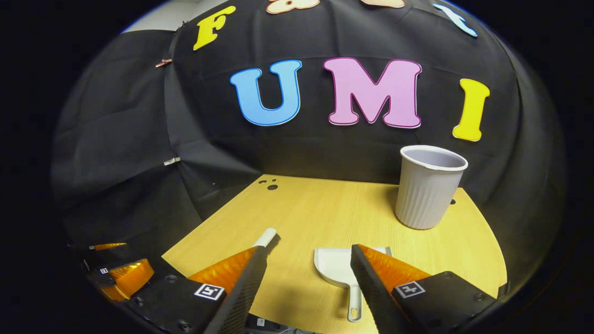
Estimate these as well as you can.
| further back: the ribbed pale garbage bin seen at (429,186) or the surface at (440,151) | the surface at (440,151) |
| the white dustpan seen at (336,263) z distance from camera | 387 millimetres |
| the surface at (369,282) depth (from camera) | 83 millimetres |
| farther from viewpoint the surface at (436,98) vs the surface at (206,277) | the surface at (436,98) |
| depth of the surface at (337,162) | 758 millimetres |
